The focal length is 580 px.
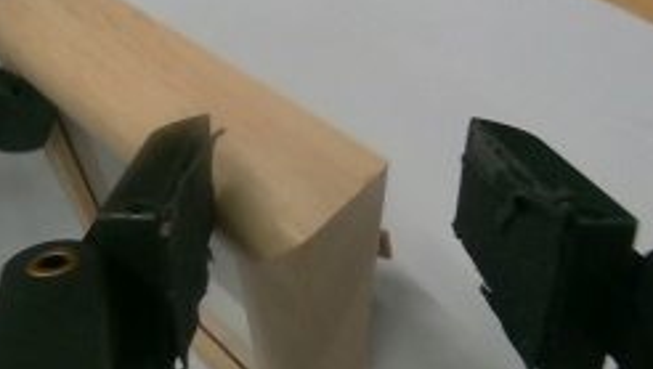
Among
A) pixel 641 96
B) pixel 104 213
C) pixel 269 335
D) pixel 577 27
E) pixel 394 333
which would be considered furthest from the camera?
pixel 577 27

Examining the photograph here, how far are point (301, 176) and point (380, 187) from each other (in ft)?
0.059

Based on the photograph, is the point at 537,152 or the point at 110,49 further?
the point at 110,49

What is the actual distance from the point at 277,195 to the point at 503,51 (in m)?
0.247

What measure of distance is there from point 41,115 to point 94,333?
11.9cm

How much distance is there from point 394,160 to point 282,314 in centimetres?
15.8

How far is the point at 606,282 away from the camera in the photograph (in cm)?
7.5

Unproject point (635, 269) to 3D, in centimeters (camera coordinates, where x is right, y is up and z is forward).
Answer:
(3.7, -1.0, 7.4)

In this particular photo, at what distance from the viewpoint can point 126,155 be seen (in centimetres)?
13.1

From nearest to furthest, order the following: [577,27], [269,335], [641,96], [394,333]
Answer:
1. [269,335]
2. [394,333]
3. [641,96]
4. [577,27]

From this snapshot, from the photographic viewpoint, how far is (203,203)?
0.088m

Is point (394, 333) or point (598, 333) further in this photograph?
point (394, 333)

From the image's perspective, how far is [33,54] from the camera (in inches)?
5.76

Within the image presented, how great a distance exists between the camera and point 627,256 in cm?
7.4

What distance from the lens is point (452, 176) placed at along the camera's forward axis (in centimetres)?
26.7

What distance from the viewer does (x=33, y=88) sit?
153 millimetres

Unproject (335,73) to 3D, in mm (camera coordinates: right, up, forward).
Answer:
(5, 61, 313)

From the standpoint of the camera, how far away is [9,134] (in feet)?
0.514

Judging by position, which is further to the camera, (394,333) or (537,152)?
(394,333)

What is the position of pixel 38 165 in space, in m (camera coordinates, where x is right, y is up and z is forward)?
(-0.139, 0.009, 0.268)

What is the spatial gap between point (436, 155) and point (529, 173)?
19.4cm

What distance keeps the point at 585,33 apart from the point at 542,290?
0.300 m

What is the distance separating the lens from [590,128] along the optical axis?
0.940 feet
